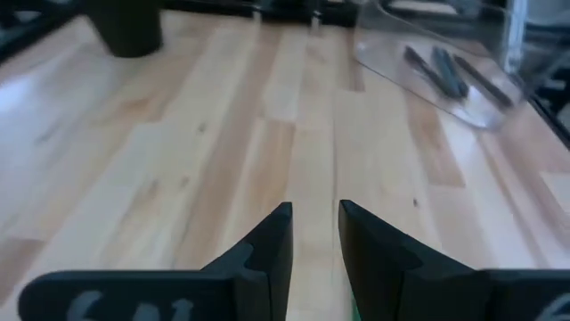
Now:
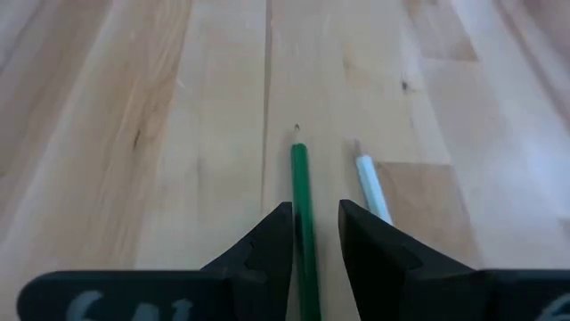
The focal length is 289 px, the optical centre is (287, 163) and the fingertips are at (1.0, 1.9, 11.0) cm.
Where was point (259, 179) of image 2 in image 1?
[331, 255]
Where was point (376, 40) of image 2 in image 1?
[399, 173]
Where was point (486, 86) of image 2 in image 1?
[470, 205]
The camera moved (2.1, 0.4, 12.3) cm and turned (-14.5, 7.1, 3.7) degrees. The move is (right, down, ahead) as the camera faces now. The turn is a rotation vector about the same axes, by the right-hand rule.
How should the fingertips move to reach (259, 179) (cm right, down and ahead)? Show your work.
Match in image 1: (331, 255)
Lens distortion: small
Corrected for the turn = (331, 255) rotated by (14.5, -7.1, -3.7) degrees = (297, 177)
Parallax in x = 297 - 259 = 38 px
Pixels from centre = 297 - 287 = 10 px
Depth = (focal length * move right - pixels from centre * move ahead) / parallax = (289 * 2.1 - 10 * 12.3) / 38 = (606.9 - 123) / 38 = 483.9 / 38 = 12.7 cm
Right of the camera = (x - centre x) * depth / focal length = (259 - 287) * 12.7 / 289 = -1.2 cm
Down from the camera = (y - centre y) * depth / focal length = (179 - 163) * 12.7 / 289 = 0.7 cm
From the fingertips = (right, down, depth) - fingertips = (-1.2, 0.7, 12.7) - (1.0, 1.9, 11.0) = (-2.2, -1.2, 1.7) cm
Between the fingers? no
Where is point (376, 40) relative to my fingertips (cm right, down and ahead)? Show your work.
Match in image 1: (399, 173)
Lens distortion: small
Corrected for the turn = (399, 173) rotated by (14.5, -7.1, -3.7) degrees = (360, 94)
Parallax in y = 94 - 40 = 54 px
Pixels from centre = 94 - 163 = -69 px
Depth = (focal length * move down - pixels from centre * move ahead) / parallax = (289 * 0.4 - (-69) * 12.3) / 54 = (115.6 - (-848.7)) / 54 = 964.3 / 54 = 17.9 cm
Right of the camera = (x - centre x) * depth / focal length = (376 - 287) * 17.9 / 289 = 5.5 cm
Down from the camera = (y - centre y) * depth / focal length = (40 - 163) * 17.9 / 289 = -7.6 cm
From the fingertips = (right, down, depth) - fingertips = (5.5, -7.6, 17.9) - (1.0, 1.9, 11.0) = (4.5, -9.5, 6.9) cm
Between the fingers? no
